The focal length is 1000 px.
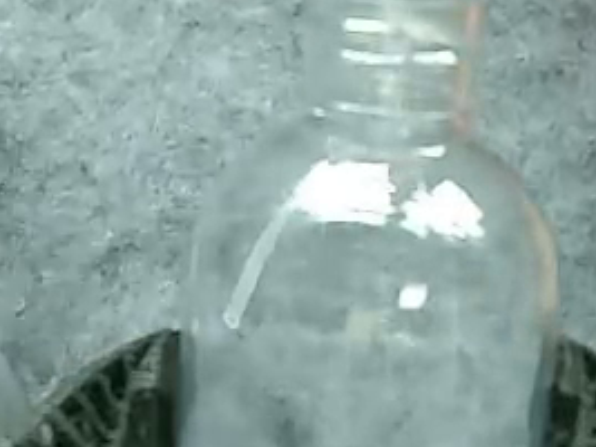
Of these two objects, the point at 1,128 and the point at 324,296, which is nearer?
the point at 324,296

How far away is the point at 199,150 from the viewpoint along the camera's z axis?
0.207m

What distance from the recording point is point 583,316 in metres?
0.184

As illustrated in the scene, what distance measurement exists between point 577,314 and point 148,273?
81mm

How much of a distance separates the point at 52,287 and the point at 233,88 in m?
0.056

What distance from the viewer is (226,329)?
114 mm

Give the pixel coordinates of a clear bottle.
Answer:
(367, 282)

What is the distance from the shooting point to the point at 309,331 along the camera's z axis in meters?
0.110

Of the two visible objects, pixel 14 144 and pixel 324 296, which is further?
pixel 14 144

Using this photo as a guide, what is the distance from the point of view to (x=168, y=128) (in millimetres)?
210

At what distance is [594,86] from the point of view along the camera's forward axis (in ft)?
0.681

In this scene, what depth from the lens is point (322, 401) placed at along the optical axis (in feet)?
0.364

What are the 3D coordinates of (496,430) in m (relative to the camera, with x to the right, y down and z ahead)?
(0.022, 0.023, 0.113)

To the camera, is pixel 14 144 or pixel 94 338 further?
pixel 14 144

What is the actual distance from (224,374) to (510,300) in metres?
0.033

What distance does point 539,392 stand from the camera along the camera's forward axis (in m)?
0.115

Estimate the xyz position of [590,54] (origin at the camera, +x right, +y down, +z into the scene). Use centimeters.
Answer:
(6.2, -3.6, 21.1)

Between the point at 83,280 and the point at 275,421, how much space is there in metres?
0.091
